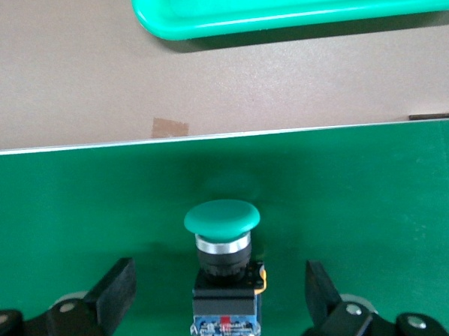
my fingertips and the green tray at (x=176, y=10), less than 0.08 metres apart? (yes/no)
No.
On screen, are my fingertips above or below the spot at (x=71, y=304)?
Above.
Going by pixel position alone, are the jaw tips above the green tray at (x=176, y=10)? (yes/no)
No.
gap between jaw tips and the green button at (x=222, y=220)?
1.4 inches.
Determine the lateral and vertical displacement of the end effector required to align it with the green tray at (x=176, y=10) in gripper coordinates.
Left 1.5 inches and up 6.6 inches.
